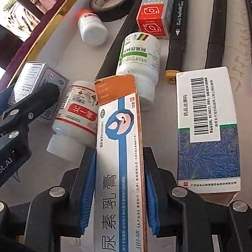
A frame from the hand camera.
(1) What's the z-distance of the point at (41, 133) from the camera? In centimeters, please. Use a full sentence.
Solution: Along the camera's viewing axis, the point at (41, 133) is 19.1 centimetres out.
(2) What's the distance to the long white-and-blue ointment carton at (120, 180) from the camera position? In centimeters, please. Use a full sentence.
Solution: Seen from the camera, the long white-and-blue ointment carton at (120, 180) lies at a depth of 10.3 centimetres.
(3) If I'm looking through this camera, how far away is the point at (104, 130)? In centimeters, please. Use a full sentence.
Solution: The point at (104, 130) appears at a camera distance of 12.3 centimetres.
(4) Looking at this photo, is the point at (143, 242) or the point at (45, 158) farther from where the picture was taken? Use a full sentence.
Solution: From the camera's viewpoint, the farther of the point at (143, 242) and the point at (45, 158) is the point at (45, 158).
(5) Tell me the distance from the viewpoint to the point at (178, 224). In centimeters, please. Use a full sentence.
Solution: Seen from the camera, the point at (178, 224) lies at a depth of 7.1 centimetres.
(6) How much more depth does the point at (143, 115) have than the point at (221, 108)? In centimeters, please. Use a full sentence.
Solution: Measured from the camera, the point at (143, 115) sits behind the point at (221, 108) by 5.4 centimetres.
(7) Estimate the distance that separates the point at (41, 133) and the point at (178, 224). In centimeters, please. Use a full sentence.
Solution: A straight line from the point at (41, 133) to the point at (178, 224) would be 16.2 centimetres long.
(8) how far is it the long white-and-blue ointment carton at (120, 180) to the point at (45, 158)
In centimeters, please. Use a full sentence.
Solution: Taking depth into account, the long white-and-blue ointment carton at (120, 180) and the point at (45, 158) are 10.5 centimetres apart.
